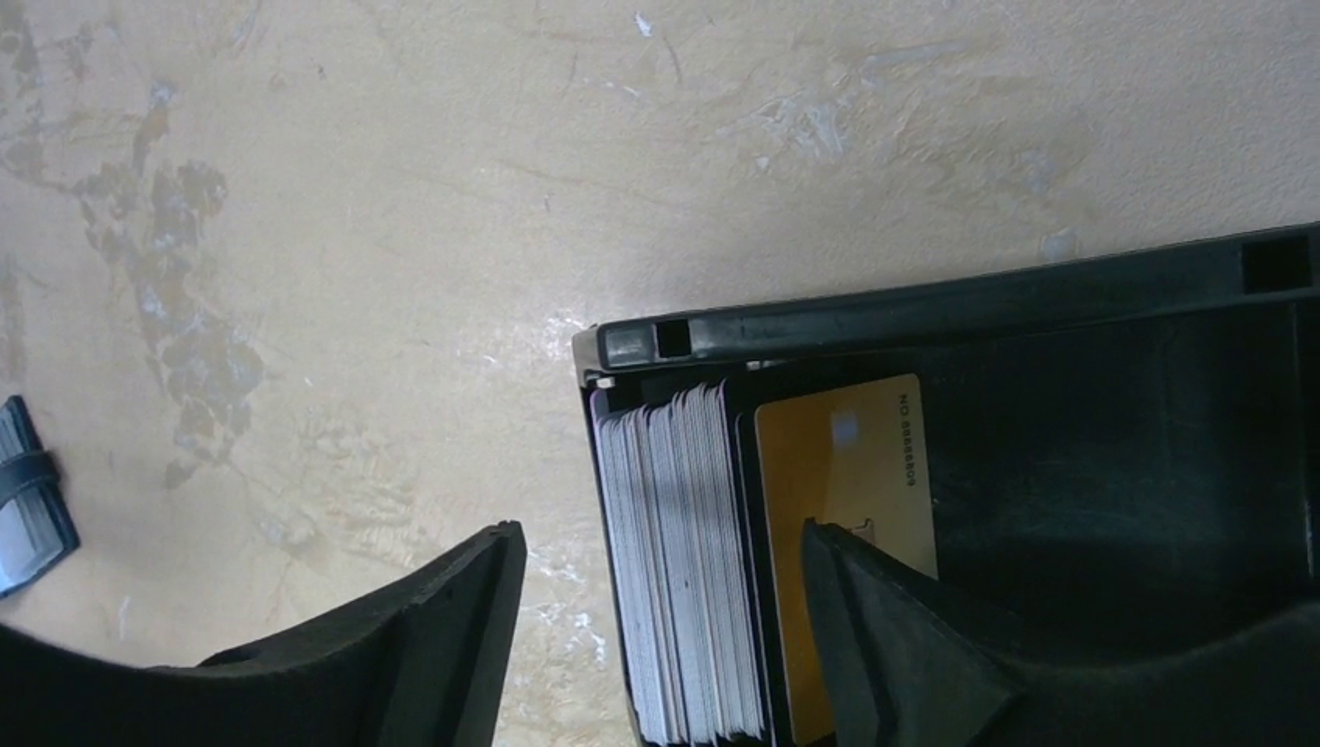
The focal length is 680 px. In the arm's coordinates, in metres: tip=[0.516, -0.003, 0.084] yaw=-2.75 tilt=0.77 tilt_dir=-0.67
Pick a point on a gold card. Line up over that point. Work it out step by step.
Gold card: at (841, 436)
Spot straight below the gripper: (669, 498)
Offset right in the image: about 0.034 m
Offset up in the image: about 0.014 m
Image right, in the arm's axes = (cos(yaw), sin(yaw)) = (cos(-2.75), sin(-2.75)) = (-0.924, -0.382)
Image up, in the arm's axes = (-sin(yaw), cos(yaw)) = (0.382, -0.924)
Move = offset right * image right + offset up * image up = 0.034 * (-0.924, -0.382) + 0.014 * (0.382, -0.924) = (-0.026, -0.026) m
Target = tip + move = (0.516, -0.003) + (-0.026, -0.026) = (0.490, -0.029) m
Length of the move = sqrt((-0.026)^2 + (-0.026)^2) = 0.037 m
Lined up before the move (within 0.02 m)? 0.037 >= 0.02, so no
